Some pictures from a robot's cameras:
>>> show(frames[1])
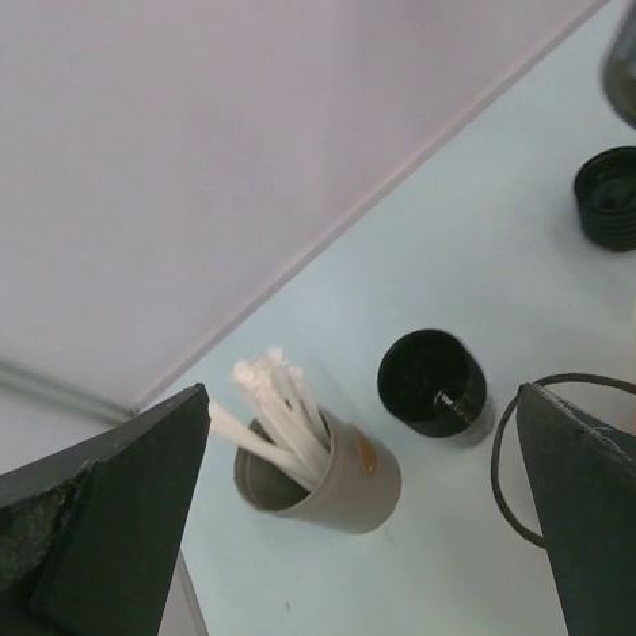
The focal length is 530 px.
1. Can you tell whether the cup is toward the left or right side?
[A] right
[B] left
A
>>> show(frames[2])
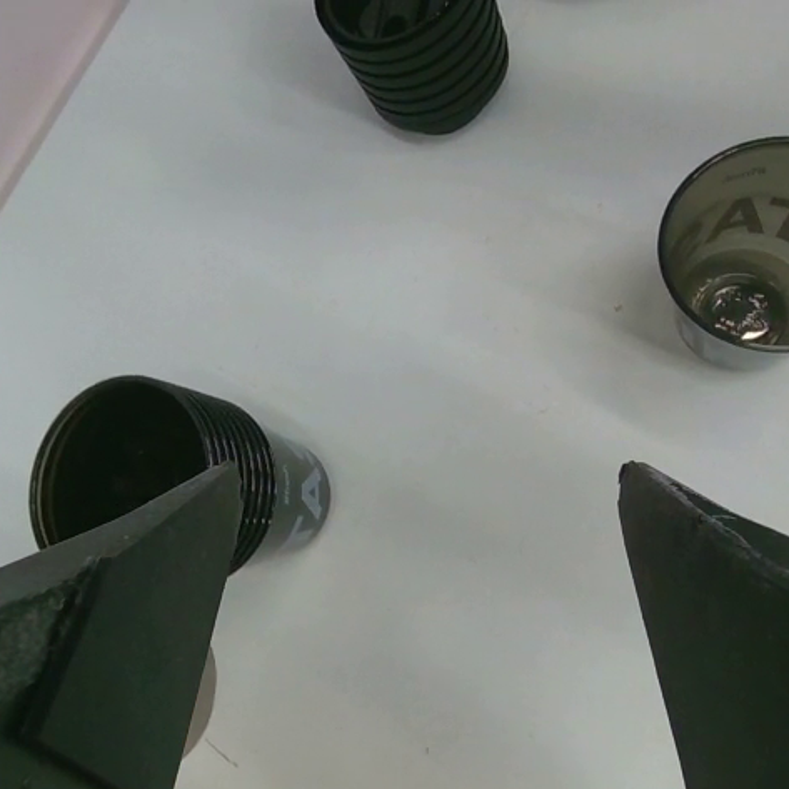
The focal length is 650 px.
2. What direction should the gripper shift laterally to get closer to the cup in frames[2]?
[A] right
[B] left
A
